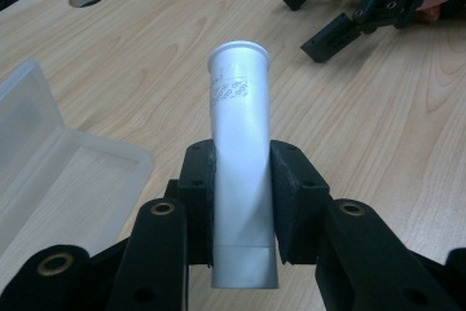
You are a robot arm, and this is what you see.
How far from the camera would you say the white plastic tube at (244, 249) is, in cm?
It's about 8.6 centimeters away.

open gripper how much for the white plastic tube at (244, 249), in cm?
1.8 centimeters, roughly.

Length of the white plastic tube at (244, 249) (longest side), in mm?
87 millimeters or so.

